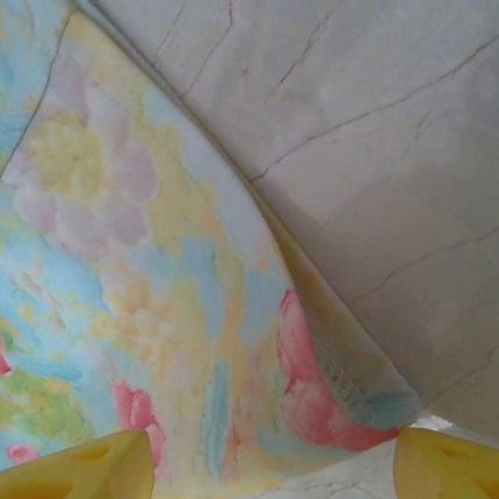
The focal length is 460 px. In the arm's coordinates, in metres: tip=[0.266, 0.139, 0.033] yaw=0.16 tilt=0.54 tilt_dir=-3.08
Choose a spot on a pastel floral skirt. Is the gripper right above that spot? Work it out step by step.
Pastel floral skirt: pixel (107, 268)
Spot straight below the gripper: (298, 419)
Gap right in the picture ~ -0.067 m
Gap up in the picture ~ 0.021 m
Picture right, in the arm's axes = (cos(yaw), sin(yaw)) = (cos(0.16), sin(0.16)) = (0.987, 0.159)
Picture up, in the arm's axes = (-sin(yaw), cos(yaw)) = (-0.159, 0.987)
Move = gap right * picture right + gap up * picture up = -0.067 * (0.987, 0.159) + 0.021 * (-0.159, 0.987) = (-0.069, 0.010) m
Target = tip + move = (0.266, 0.139) + (-0.069, 0.010) = (0.197, 0.149) m
Distance to move = sqrt((-0.069)**2 + 0.010**2) = 0.070 m
Lined up (within 0.02 m)? 0.070 >= 0.02, so no
